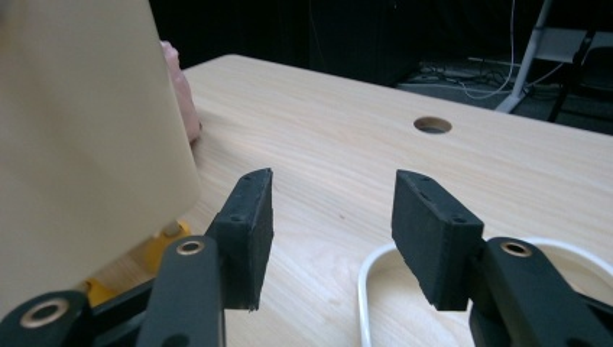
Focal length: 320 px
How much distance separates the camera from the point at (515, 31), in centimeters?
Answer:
182.7 centimeters
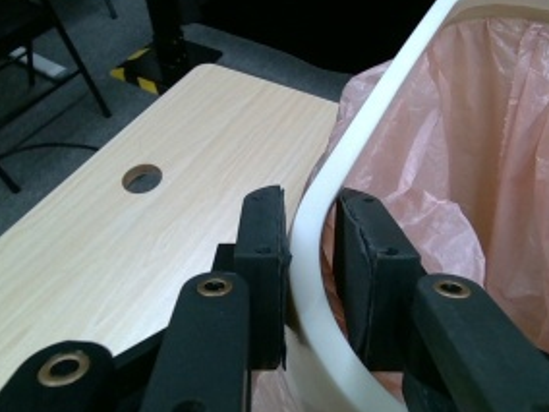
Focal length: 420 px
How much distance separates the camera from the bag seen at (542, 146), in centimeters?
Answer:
15.9 centimeters
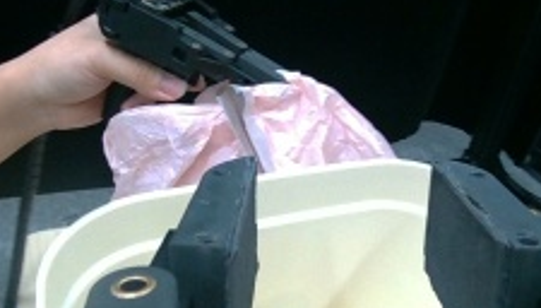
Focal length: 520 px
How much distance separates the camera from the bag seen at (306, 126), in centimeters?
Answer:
34.0 centimeters
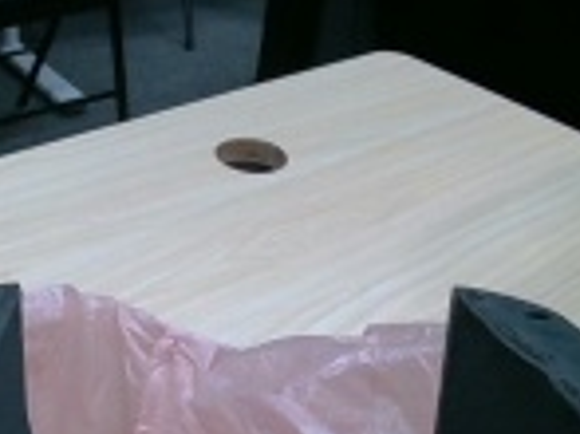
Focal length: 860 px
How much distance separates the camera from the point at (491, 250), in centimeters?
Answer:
54.4 centimeters
